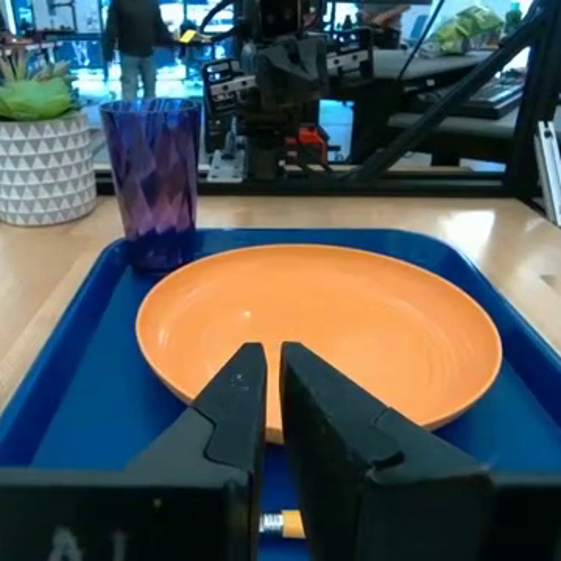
Does the cup appear somewhere other than right of the photo's centre?
[1] no
[2] yes
2
Compared with the left side of the image, does the right side show less or more of the cup?
[1] more
[2] less
2
